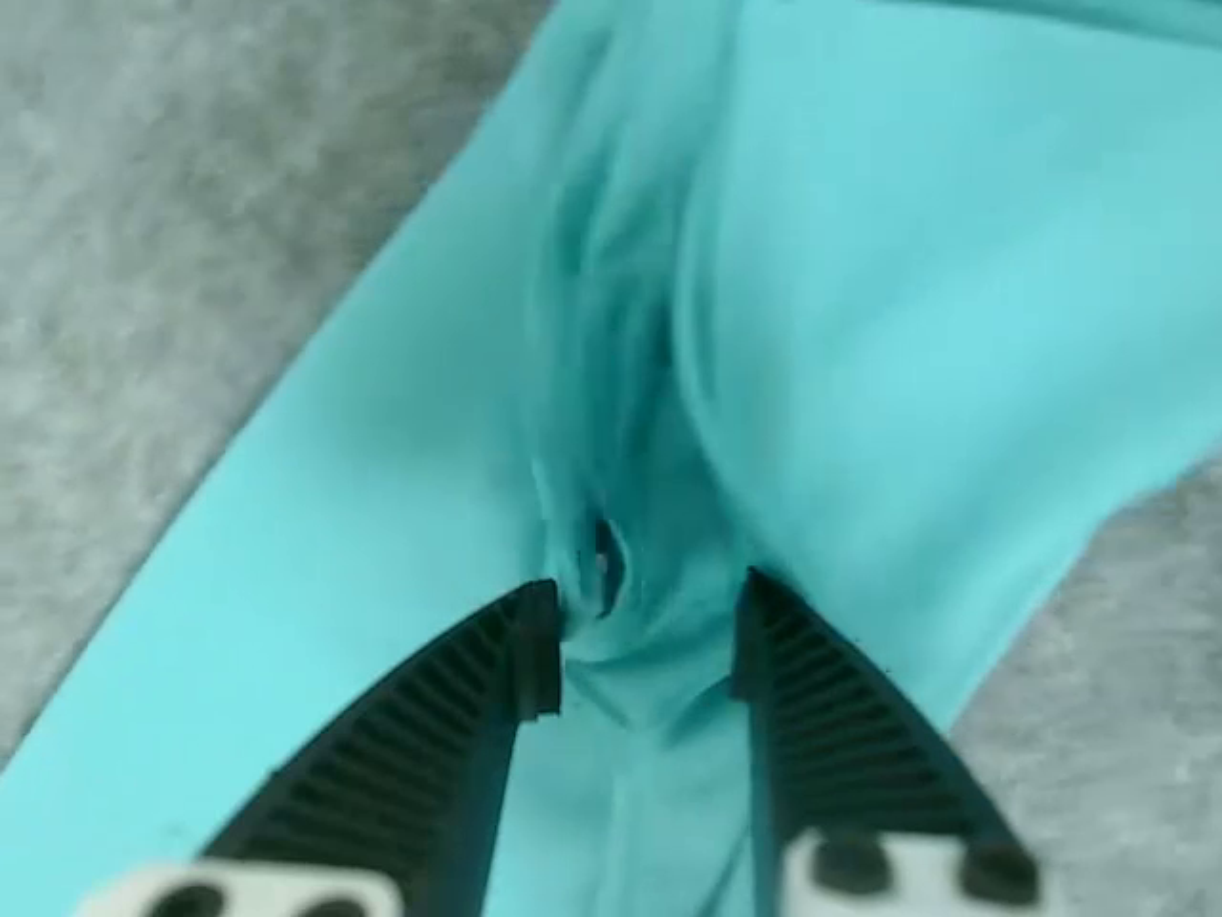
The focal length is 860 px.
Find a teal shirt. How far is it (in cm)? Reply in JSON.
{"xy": [919, 323], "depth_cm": 12.4}
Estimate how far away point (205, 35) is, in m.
0.141
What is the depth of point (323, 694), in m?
0.166
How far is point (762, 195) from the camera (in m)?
0.123
